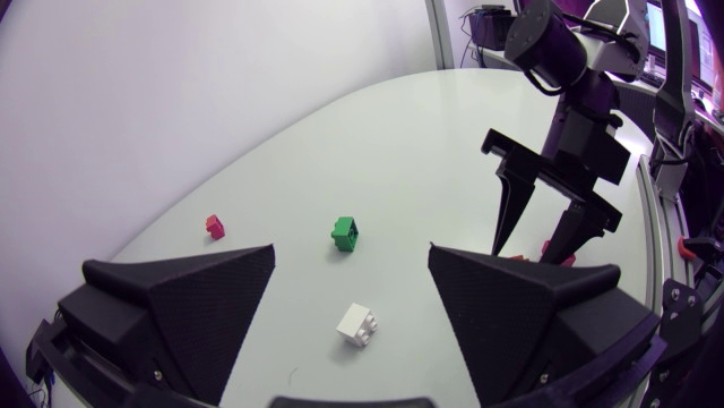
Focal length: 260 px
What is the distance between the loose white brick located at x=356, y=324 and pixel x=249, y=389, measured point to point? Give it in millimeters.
Around 140 millimeters.
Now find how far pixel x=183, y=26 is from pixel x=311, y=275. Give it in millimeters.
Around 643 millimeters.
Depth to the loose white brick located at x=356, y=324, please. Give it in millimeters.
Around 204 millimeters.
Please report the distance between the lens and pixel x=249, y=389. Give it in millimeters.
Around 187 millimeters.
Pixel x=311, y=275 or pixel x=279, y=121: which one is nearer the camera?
Pixel x=311, y=275.
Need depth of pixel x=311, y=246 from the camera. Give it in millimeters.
Around 339 millimeters.
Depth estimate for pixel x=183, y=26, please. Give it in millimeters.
Around 451 millimeters.
